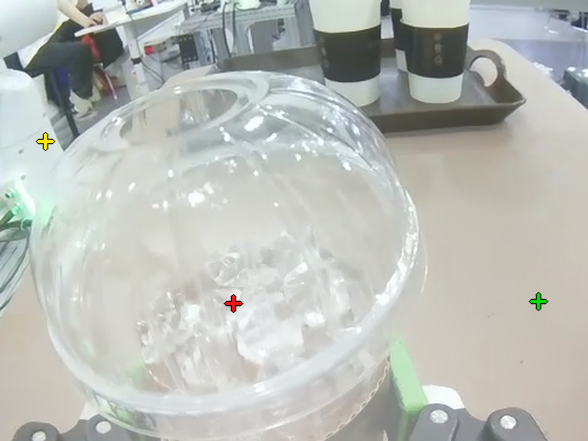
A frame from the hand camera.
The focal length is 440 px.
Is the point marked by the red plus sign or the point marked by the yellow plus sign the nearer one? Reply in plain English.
The point marked by the red plus sign and the point marked by the yellow plus sign differ in depth, and the closer of them is the point marked by the red plus sign.
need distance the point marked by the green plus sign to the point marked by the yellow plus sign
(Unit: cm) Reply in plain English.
In the real scene, the point marked by the green plus sign and the point marked by the yellow plus sign are separated by 72.5 cm, point to point.
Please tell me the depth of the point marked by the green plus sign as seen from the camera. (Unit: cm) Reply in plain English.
The point marked by the green plus sign has a depth from the camera of 24.1 cm.
